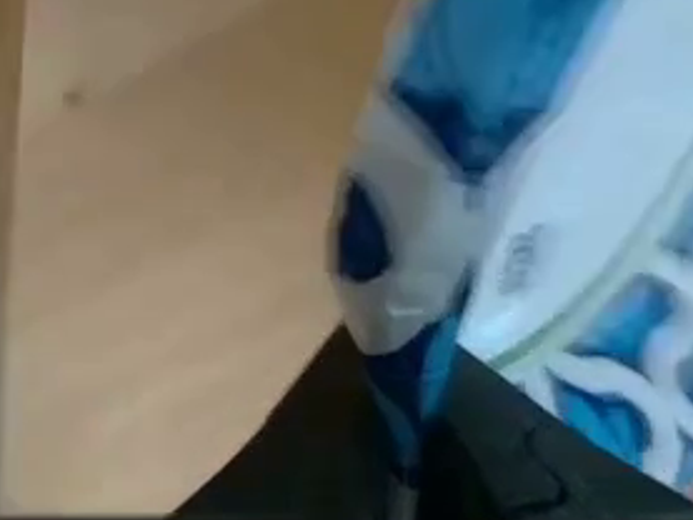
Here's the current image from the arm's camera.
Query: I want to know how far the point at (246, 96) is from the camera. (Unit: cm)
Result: about 18.6 cm
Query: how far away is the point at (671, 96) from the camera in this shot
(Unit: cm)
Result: about 17.0 cm
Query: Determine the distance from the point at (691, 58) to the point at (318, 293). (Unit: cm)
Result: about 11.1 cm
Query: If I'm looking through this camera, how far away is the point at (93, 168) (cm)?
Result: about 18.4 cm
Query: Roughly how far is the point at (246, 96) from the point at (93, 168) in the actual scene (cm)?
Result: about 3.9 cm
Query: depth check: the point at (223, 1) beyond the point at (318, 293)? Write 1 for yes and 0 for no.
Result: 0
